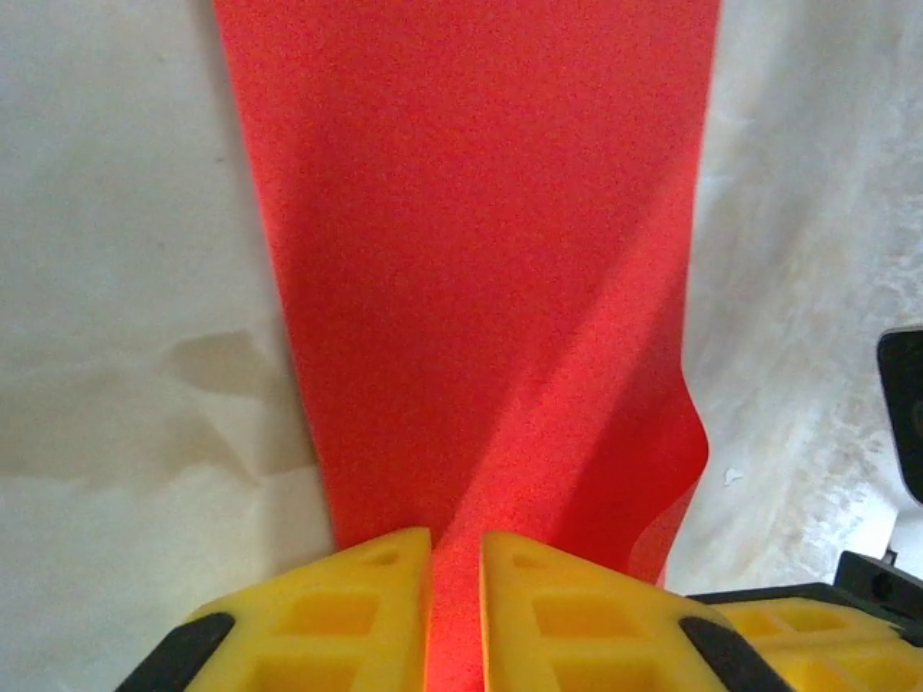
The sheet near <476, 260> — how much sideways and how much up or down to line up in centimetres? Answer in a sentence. The gripper is lined up with the sheet near <476, 260> once it moves 0.3 cm to the right and 4.7 cm up.
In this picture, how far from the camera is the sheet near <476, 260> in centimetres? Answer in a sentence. The sheet near <476, 260> has a depth from the camera of 8.5 cm.
